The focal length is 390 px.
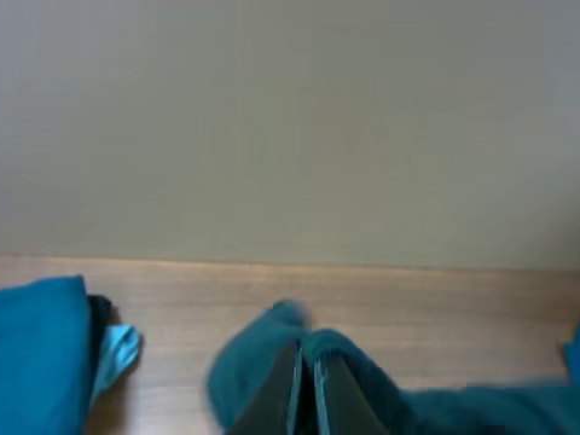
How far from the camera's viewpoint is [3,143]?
21.82 inches

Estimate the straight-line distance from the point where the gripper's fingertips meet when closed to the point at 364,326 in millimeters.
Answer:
619

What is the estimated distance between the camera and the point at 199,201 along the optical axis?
64.1 centimetres

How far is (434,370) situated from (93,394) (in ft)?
1.664

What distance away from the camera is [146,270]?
0.732 meters

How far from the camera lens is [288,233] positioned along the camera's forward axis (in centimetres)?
70.4

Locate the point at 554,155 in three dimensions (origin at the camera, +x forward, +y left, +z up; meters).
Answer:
(0.585, -0.412, 0.097)

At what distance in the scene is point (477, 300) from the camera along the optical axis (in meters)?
0.744

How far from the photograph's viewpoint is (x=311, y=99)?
50.9cm

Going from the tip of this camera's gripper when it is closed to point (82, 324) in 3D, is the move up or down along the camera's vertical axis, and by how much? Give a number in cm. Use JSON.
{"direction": "down", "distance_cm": 11.0}

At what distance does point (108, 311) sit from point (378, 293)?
467mm

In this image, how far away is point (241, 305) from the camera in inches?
27.26

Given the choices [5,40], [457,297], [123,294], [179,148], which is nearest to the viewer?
[5,40]

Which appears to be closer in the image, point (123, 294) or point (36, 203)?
point (36, 203)

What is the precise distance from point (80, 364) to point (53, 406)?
58 mm

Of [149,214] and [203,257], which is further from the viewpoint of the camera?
[203,257]

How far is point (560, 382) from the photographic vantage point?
0.629m

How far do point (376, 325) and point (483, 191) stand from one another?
0.295 m

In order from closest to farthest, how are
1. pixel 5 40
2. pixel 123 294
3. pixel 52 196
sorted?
pixel 5 40, pixel 52 196, pixel 123 294

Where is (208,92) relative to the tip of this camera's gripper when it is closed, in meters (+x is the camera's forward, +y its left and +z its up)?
(0.405, 0.106, 0.191)

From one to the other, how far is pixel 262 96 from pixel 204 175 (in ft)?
0.535

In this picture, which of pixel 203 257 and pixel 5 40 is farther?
pixel 203 257

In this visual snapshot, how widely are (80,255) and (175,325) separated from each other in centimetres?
23.7

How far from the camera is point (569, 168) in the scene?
60.7 centimetres

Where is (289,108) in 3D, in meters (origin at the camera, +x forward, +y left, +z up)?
(0.518, 0.000, 0.144)

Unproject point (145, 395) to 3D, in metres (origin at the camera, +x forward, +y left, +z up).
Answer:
(0.566, 0.205, -0.254)

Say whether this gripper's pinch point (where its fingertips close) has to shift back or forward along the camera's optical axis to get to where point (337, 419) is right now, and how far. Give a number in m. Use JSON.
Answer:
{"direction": "back", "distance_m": 0.037}
